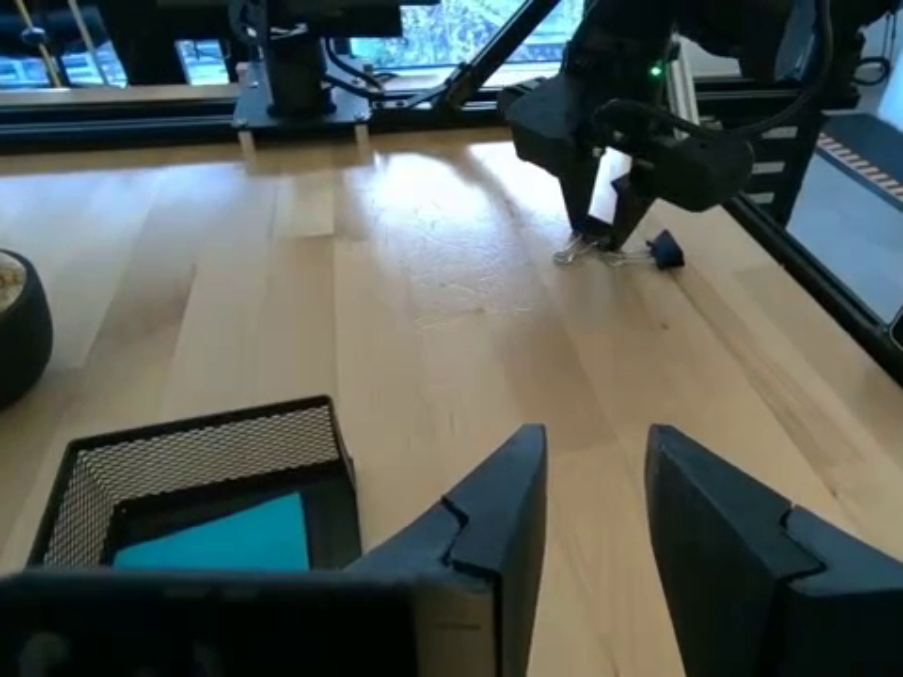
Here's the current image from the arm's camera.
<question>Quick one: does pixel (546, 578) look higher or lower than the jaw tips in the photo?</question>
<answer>lower</answer>
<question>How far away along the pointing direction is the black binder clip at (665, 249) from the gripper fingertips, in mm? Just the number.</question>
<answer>353</answer>
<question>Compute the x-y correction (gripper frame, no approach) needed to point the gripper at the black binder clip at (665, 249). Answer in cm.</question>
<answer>right 8.1 / down 3.3</answer>
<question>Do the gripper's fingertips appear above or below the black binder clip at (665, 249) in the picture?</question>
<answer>below</answer>
